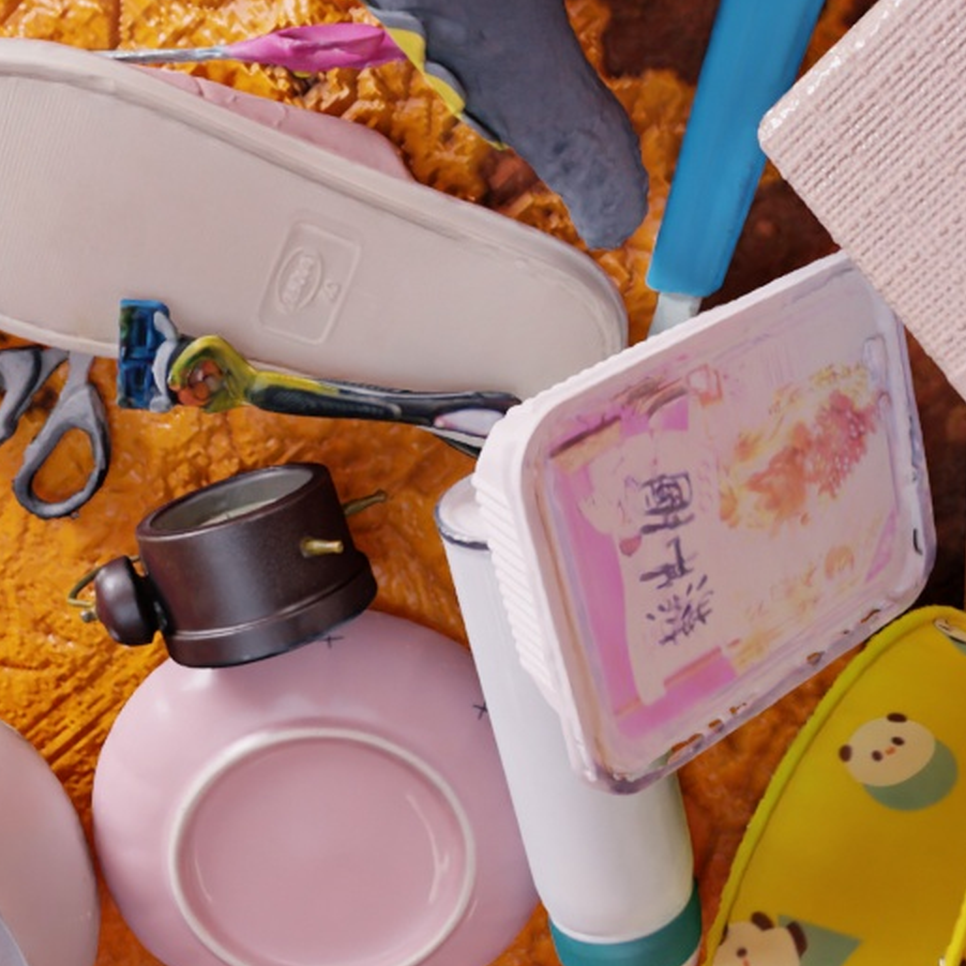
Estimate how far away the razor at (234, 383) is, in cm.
59.5
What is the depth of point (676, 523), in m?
0.55
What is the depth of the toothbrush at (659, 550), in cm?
65.4
